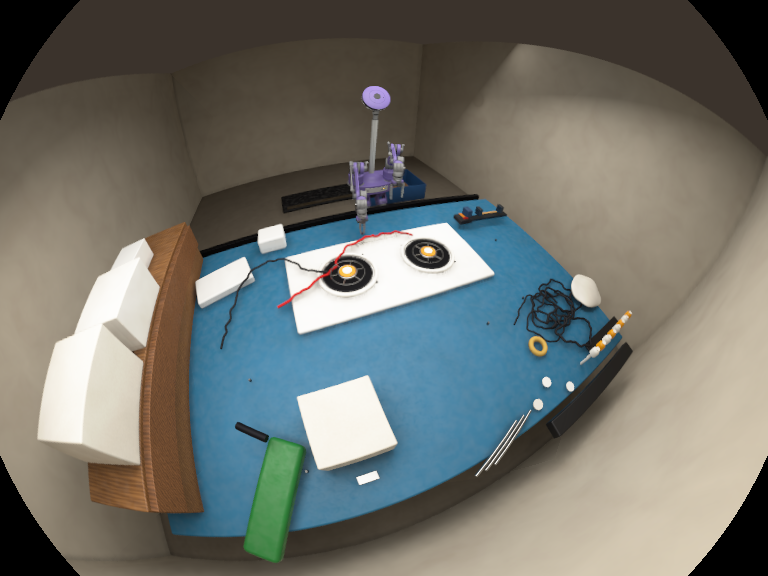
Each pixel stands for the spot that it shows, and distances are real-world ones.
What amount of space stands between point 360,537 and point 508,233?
8.540ft

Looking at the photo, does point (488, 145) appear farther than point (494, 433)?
Yes

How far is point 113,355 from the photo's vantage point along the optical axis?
50.2 cm

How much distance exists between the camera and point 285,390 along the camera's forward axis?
1.055 metres

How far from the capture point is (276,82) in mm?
3150

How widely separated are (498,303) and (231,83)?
5.157 m

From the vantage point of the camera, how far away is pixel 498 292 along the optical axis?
1.520 m

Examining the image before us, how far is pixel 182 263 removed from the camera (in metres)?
1.208

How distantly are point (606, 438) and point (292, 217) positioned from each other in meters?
3.957

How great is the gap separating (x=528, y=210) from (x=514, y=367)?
2656mm

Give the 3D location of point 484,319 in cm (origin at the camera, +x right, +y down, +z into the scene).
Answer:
(58.1, 18.2, 137.4)

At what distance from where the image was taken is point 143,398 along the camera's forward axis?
1.962ft

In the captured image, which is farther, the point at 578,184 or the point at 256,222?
the point at 256,222

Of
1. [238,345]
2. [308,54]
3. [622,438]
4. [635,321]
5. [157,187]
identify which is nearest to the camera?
[622,438]

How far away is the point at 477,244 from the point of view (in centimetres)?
185.3

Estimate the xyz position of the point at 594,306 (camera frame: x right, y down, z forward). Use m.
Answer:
(1.567, 0.138, 1.418)

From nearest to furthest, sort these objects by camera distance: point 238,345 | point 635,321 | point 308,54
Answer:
point 238,345 → point 635,321 → point 308,54

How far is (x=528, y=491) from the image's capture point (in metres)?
0.791

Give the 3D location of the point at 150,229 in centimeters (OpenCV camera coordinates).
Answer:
(-285.0, -71.4, 208.4)

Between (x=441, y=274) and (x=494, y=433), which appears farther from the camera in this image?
(x=441, y=274)

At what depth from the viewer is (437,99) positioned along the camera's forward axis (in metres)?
3.807

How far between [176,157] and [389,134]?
13.947ft

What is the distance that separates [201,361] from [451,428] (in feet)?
4.352
